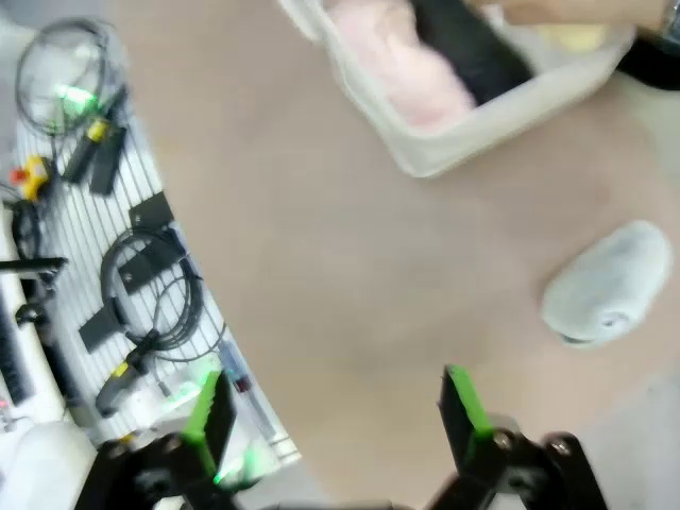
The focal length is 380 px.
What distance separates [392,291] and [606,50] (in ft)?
1.13

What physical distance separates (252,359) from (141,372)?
314 mm

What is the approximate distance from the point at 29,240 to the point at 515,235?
1.01m

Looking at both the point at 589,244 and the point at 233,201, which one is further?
the point at 233,201

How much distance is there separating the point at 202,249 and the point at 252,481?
444 millimetres

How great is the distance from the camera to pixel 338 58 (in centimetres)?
36.9

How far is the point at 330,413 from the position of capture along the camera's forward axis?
0.45m

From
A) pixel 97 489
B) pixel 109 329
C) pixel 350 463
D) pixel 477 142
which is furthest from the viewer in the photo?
pixel 109 329

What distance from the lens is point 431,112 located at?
339 mm

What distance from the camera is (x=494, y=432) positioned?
86 millimetres

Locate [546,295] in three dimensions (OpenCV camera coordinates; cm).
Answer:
(23.6, 3.7, 40.0)

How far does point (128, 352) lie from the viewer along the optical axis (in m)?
0.67

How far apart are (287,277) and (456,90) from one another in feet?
0.92

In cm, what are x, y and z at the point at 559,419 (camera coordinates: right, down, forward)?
(27.0, 19.3, 39.7)

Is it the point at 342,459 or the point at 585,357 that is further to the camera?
the point at 342,459

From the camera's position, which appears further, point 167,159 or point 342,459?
point 167,159

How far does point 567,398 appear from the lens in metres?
0.40

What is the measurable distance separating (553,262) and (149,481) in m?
0.43

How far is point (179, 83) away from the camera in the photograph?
488 mm

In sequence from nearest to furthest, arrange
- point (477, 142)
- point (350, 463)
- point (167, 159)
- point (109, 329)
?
point (477, 142), point (350, 463), point (167, 159), point (109, 329)

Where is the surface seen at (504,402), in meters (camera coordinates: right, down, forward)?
(0.194, 0.165, 0.410)

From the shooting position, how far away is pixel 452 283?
1.379 feet

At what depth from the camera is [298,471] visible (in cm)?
63.1
